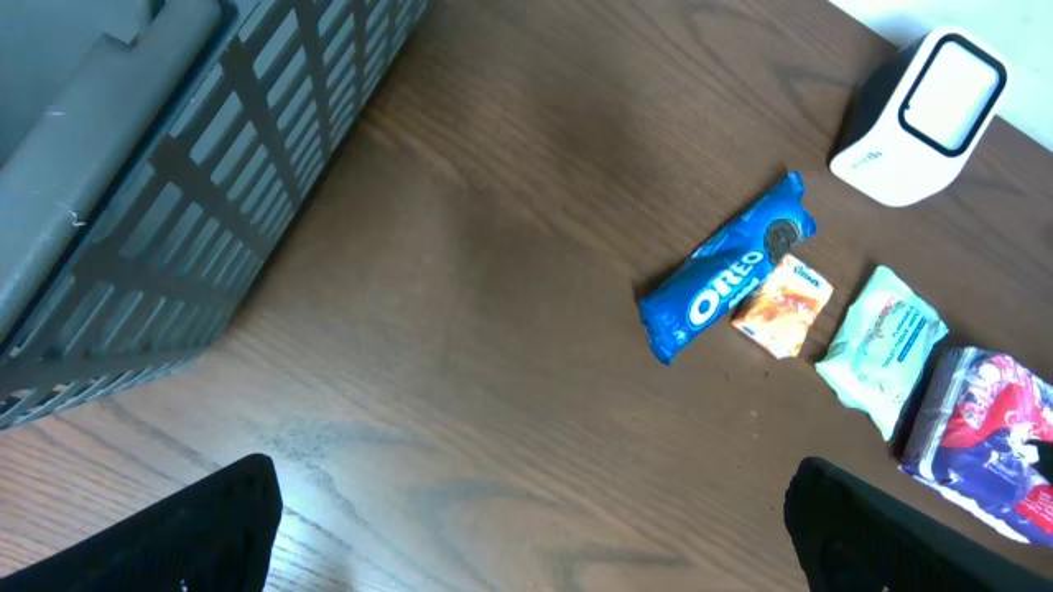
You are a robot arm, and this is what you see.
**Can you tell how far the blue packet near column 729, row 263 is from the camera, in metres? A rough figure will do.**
0.41 metres

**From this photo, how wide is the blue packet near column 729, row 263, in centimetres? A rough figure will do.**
5 centimetres

